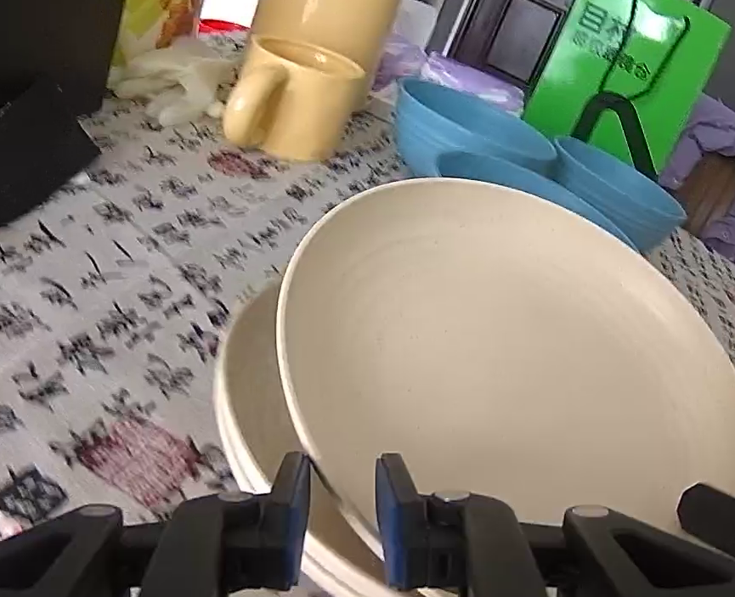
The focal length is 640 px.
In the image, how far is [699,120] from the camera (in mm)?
1245

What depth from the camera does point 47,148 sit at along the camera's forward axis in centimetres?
34.3

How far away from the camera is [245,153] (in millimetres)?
477

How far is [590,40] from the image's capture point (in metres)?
0.654

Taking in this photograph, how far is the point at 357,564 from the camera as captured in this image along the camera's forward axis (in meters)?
0.163

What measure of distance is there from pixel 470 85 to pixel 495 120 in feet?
0.591

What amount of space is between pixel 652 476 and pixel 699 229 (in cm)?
122.9

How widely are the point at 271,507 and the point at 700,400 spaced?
20.6cm

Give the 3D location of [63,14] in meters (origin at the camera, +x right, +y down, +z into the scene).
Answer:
(-0.197, -0.187, 0.351)

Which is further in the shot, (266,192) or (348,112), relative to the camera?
(348,112)

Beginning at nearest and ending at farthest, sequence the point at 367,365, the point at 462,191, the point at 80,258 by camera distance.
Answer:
the point at 367,365 → the point at 462,191 → the point at 80,258

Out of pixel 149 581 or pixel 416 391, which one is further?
pixel 416 391

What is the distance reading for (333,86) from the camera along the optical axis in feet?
1.533

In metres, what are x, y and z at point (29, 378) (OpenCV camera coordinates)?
(-0.135, 0.031, 0.227)

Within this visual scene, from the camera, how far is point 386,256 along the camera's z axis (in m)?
0.245

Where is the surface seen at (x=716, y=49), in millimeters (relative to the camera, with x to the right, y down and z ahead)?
(398, -284, 604)

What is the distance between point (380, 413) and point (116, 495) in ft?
0.317

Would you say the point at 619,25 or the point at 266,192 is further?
the point at 619,25

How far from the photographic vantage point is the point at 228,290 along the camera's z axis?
326 millimetres

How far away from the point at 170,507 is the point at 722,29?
0.717 metres

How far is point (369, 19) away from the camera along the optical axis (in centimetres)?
58.4

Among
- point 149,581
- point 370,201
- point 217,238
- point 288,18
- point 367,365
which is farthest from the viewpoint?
point 288,18

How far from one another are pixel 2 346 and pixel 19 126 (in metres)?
0.169
